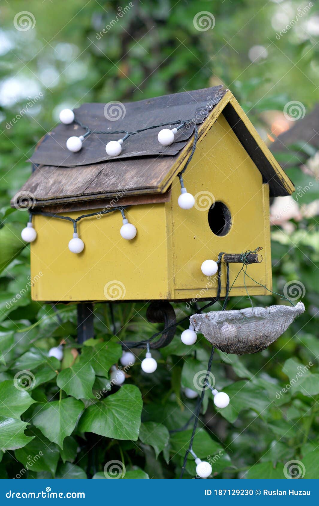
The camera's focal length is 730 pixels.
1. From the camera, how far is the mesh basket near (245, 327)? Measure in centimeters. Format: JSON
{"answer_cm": 73.2}
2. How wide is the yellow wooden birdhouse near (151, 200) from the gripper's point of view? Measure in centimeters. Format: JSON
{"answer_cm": 22.8}
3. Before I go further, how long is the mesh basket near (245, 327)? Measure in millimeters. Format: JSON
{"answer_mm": 110}
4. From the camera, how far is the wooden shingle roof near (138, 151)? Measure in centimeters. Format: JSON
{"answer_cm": 79.1}
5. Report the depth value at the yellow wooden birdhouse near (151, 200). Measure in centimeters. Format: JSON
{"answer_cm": 76.0}
